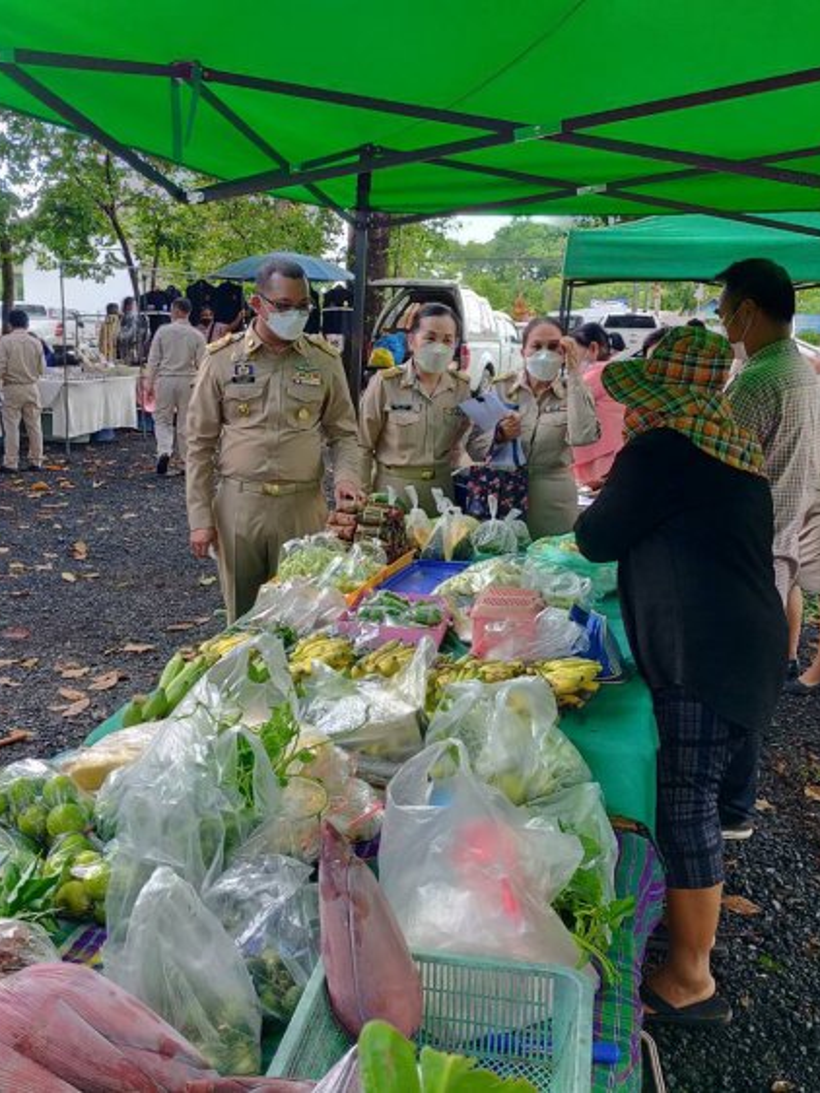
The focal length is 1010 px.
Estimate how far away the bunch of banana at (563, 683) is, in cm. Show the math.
Opposite edges: (534, 672), (600, 672)
Physical span ~ 19.7 cm
Span in pixels = 600 - 534 = 66 px
Depth = focal length * physical span / span in pixels = 1010 * 19.7 / 66 = 301.5 cm
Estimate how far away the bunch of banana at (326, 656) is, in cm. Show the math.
Opposite edges: (288, 661), (353, 646)
Physical span ~ 21.1 cm
Span in pixels = sqrt((353 - 288)**2 + (661 - 646)**2) = 67 px
Depth = focal length * physical span / span in pixels = 1010 * 21.1 / 67 = 318.1 cm
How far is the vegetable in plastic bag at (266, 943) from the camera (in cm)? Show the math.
Opposite edges: (221, 874), (293, 1014)
Physical span ~ 27.3 cm
Span in pixels = sqrt((293 - 221)**2 + (1014 - 874)**2) = 157 px
Depth = focal length * physical span / span in pixels = 1010 * 27.3 / 157 = 175.6 cm
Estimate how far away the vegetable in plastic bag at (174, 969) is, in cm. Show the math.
Opposite edges: (110, 933), (260, 1065)
Physical span ~ 30.3 cm
Span in pixels = sqrt((260 - 110)**2 + (1065 - 933)**2) = 200 px
Depth = focal length * physical span / span in pixels = 1010 * 30.3 / 200 = 153.0 cm
